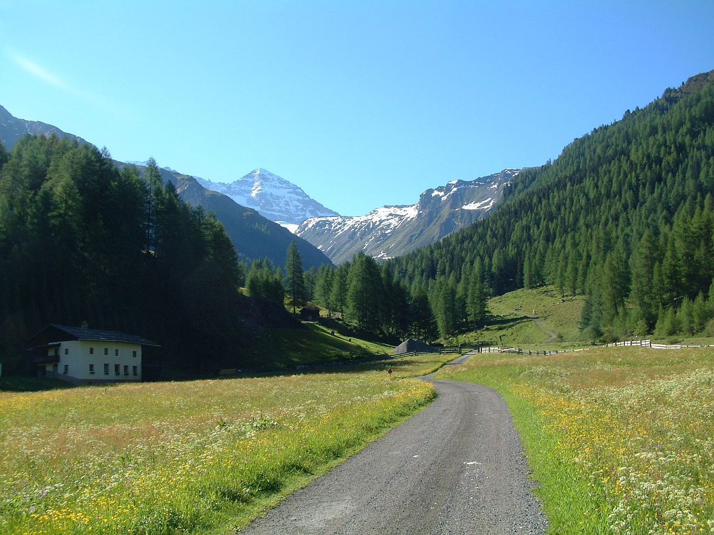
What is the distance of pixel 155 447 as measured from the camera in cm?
1561

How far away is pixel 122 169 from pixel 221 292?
26027mm

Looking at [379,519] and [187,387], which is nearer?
[379,519]

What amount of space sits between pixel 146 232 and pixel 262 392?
157ft

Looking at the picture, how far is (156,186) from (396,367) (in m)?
50.6

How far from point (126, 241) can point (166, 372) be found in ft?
66.1

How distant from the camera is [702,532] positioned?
21.6 feet

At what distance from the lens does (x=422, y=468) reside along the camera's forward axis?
1250 cm

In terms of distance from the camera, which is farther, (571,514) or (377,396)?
(377,396)

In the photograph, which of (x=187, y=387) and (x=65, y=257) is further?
(x=65, y=257)

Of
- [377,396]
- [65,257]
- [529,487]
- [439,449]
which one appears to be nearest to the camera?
[529,487]

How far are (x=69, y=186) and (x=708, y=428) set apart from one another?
70.8 m

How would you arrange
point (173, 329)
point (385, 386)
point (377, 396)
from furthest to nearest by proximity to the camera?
point (173, 329) → point (385, 386) → point (377, 396)

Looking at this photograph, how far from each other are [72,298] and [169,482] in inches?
2464

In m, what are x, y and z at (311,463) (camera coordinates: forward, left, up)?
(13.17, 1.30, -5.61)

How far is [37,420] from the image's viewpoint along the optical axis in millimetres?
24422

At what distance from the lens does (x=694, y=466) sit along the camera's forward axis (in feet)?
32.2

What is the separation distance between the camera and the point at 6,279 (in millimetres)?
55844

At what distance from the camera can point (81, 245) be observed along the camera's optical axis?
63.1 metres

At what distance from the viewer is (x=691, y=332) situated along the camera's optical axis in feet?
232

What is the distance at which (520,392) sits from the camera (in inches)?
1196

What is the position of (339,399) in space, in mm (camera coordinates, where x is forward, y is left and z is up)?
(29156, 1108, -8355)

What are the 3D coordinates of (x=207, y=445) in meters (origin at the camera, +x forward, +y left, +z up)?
(15.04, 4.85, -5.80)
